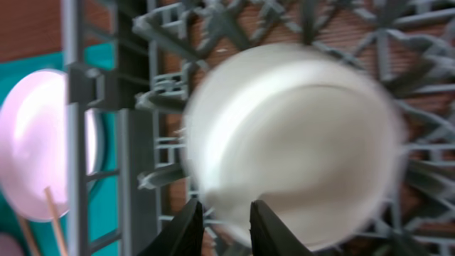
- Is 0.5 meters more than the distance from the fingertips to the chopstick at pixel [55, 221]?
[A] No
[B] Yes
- B
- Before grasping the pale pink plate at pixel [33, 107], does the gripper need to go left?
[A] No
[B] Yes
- B
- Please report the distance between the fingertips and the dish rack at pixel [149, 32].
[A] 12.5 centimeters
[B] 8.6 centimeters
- A
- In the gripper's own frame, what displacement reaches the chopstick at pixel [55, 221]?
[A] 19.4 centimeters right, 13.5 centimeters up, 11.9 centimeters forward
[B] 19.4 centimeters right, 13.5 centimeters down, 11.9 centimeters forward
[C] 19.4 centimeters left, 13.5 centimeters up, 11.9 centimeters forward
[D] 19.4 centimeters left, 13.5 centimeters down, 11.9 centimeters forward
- D
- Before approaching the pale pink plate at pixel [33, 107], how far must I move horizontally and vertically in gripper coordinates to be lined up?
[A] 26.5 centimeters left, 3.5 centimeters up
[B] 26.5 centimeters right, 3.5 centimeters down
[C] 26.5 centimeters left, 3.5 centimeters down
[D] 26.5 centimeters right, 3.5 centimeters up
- C
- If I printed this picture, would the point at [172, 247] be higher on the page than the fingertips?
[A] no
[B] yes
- A
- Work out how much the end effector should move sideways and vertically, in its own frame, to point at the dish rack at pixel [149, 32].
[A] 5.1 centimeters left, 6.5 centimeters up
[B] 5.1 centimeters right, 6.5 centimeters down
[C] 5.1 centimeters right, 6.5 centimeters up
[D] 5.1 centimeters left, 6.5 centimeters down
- A
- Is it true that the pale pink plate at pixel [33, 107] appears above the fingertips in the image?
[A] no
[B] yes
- B
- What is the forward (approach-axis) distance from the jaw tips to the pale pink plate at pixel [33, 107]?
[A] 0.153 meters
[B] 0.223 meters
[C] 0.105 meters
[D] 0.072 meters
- B
